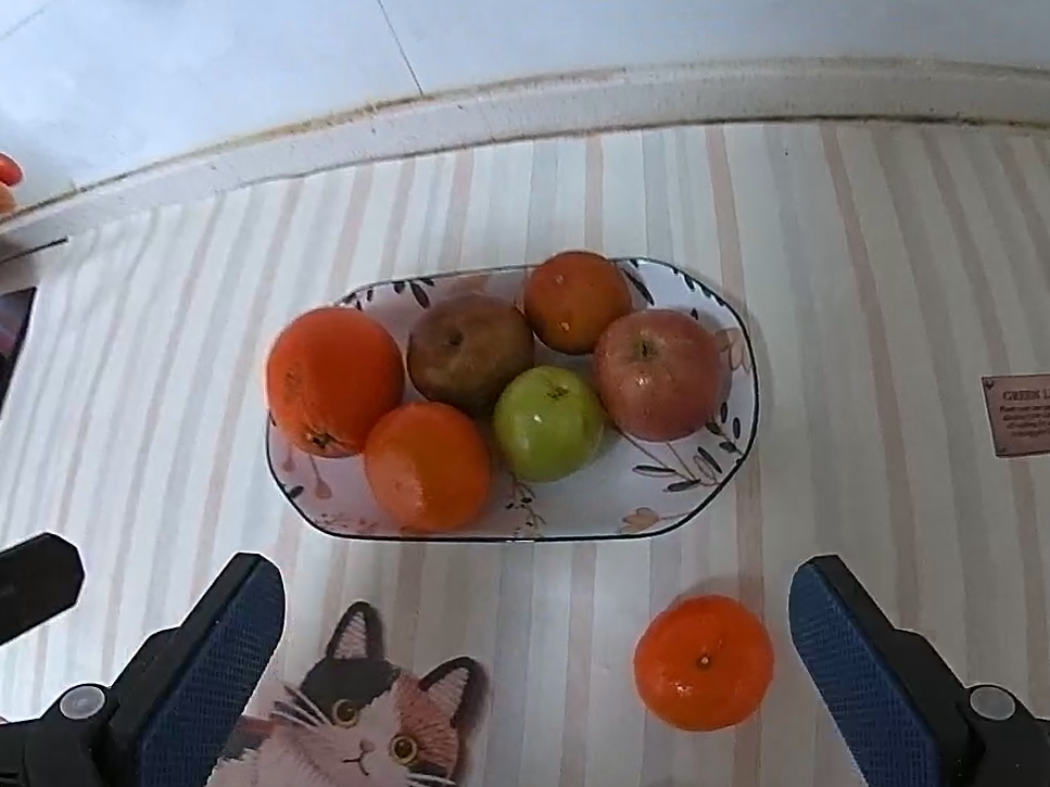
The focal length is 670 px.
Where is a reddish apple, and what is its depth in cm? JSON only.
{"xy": [656, 360], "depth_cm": 29.5}
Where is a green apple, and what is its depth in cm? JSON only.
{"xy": [547, 415], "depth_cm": 30.3}
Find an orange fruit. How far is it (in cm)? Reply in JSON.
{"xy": [336, 370], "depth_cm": 32.3}
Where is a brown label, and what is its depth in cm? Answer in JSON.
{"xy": [1036, 409], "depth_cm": 30.5}
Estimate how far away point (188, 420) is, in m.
0.427
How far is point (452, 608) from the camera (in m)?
0.336
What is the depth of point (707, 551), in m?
0.321
